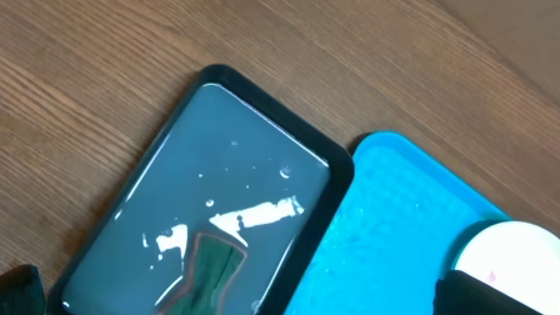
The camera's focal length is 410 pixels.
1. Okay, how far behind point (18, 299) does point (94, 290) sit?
26.9 cm
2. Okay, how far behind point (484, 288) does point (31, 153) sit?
25.8 cm
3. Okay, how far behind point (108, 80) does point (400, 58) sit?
13.8 cm
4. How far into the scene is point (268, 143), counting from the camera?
42.8 cm
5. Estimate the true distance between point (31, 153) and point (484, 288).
37.0 cm
